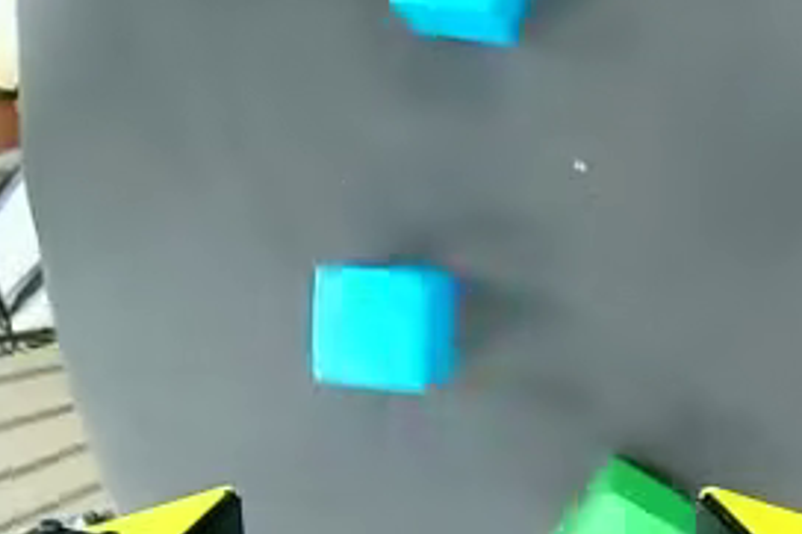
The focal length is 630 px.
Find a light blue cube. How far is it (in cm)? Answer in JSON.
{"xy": [384, 317], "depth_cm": 15.4}
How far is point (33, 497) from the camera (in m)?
0.404
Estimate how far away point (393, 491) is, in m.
0.190
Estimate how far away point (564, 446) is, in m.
0.178
